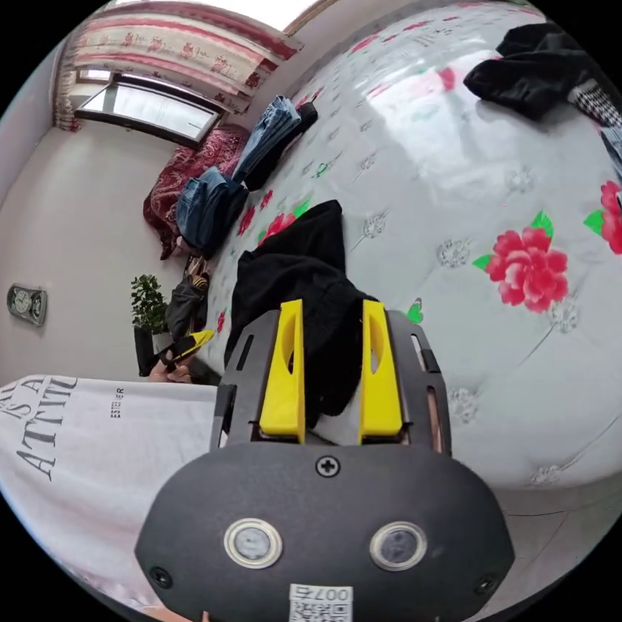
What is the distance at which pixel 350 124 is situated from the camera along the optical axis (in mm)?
316

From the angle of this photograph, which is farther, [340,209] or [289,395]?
[340,209]

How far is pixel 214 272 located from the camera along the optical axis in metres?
0.858

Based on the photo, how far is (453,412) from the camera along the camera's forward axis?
12.3cm

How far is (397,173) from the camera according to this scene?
0.212 meters

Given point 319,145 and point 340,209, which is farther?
point 319,145

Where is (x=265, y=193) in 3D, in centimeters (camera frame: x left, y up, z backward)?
(14.9, 37.4, -58.5)

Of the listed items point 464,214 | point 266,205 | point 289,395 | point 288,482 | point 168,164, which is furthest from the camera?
point 168,164

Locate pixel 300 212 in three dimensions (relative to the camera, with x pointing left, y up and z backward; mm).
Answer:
(23, 192, -373)

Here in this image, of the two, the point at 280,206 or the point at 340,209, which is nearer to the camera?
the point at 340,209

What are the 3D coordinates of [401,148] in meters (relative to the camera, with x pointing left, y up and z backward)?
(-0.121, 0.223, -0.212)

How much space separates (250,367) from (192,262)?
1397 millimetres

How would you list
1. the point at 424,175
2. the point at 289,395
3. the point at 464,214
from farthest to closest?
1. the point at 424,175
2. the point at 464,214
3. the point at 289,395

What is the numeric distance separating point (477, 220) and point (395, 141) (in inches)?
7.39

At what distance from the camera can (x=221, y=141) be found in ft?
3.902

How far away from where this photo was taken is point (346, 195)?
0.275 metres

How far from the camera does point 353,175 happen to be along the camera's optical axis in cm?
27.4

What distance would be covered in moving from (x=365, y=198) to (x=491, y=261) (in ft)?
0.587

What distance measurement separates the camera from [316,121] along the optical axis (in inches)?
17.86

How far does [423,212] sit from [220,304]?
644mm

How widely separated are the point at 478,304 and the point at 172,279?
1764mm

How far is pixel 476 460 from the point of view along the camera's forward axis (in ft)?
0.319

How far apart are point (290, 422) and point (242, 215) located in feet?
2.740
